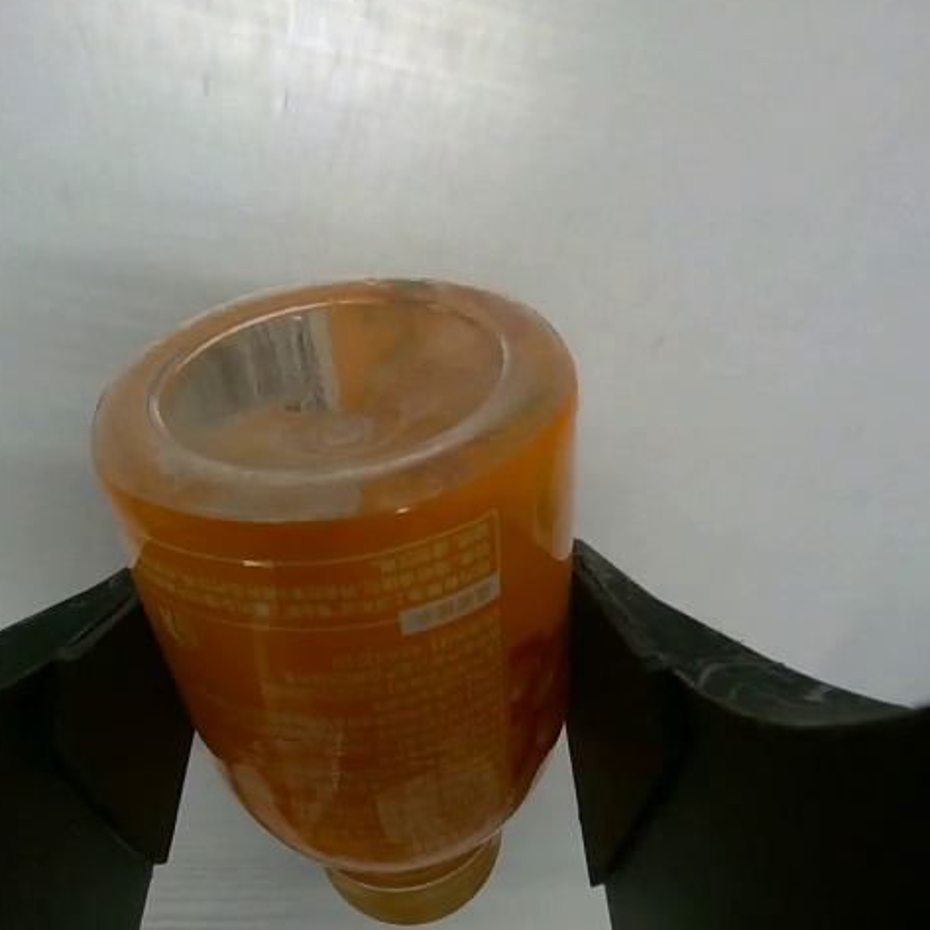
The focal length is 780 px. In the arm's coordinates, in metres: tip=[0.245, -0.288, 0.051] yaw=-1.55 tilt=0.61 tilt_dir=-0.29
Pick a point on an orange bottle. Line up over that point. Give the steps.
Orange bottle: pixel (415, 659)
Spot straight below the gripper: (384, 552)
Error right in the image ≈ -0.005 m (as if seen from straight overhead; perspective puts the point's pixel right of the landing spot)
Error up in the image ≈ 0.010 m (as if seen from straight overhead; perspective puts the point's pixel below the landing spot)
Image right, in the arm's axes = (cos(yaw), sin(yaw)) = (cos(-1.55), sin(-1.55)) = (0.021, -1.000)
Image up, in the arm's axes = (-sin(yaw), cos(yaw)) = (1.000, 0.021)
Move = error right * image right + error up * image up = -0.005 * (0.021, -1.000) + 0.010 * (1.000, 0.021) = (0.010, 0.005) m
Target = tip + move = (0.245, -0.288) + (0.010, 0.005) = (0.255, -0.283) m
Length of the move = sqrt(0.010^2 + 0.005^2) = 0.011 m
Lined up before moving (within 0.02 m)? 0.011 < 0.02, so yes
